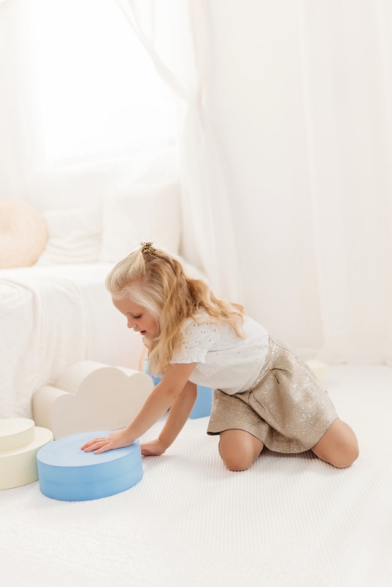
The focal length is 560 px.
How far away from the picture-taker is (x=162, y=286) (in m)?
1.23

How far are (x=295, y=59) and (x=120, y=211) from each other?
0.93 m

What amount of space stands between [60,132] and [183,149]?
0.95m

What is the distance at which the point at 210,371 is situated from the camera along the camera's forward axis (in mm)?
1301

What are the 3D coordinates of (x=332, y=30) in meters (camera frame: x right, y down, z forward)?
(0.51, -0.99, 2.07)

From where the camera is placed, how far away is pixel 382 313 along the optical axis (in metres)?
2.15

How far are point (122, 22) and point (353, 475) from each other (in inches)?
92.3

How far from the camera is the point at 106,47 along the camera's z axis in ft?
8.94

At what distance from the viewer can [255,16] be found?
88.7 inches

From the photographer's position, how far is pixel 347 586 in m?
0.78

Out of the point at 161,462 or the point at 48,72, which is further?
the point at 48,72

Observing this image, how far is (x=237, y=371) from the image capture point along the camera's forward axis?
4.30 feet

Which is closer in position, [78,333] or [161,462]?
[161,462]

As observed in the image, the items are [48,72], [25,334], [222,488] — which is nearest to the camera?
[222,488]

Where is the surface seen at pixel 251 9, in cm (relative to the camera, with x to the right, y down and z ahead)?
(23, -116, 226)

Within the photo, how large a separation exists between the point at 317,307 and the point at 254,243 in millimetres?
381

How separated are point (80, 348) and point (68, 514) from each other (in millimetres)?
680

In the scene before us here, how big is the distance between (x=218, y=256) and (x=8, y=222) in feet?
3.08

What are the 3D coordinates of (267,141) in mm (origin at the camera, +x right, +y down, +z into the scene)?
(299, -634, 2304)

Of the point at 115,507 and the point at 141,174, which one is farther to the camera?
the point at 141,174

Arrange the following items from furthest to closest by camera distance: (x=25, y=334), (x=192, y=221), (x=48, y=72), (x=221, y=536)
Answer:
(x=48, y=72) → (x=192, y=221) → (x=25, y=334) → (x=221, y=536)

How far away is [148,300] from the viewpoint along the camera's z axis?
1222 mm

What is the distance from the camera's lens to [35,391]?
156cm
